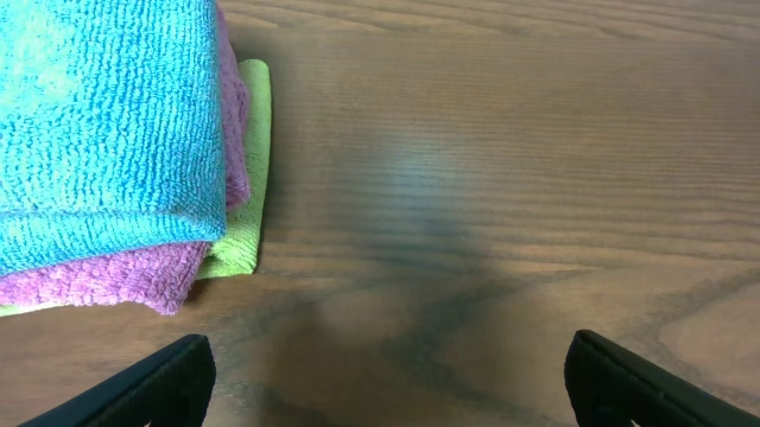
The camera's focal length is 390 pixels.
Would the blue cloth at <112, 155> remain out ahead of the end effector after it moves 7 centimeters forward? no
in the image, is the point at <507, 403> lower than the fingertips yes
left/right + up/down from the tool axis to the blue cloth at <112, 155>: left by 7 centimeters, then up by 4 centimeters
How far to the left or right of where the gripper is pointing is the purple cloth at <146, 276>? left by 9 centimeters
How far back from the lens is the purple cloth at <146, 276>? 14 centimeters
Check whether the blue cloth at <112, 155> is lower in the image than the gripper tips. no
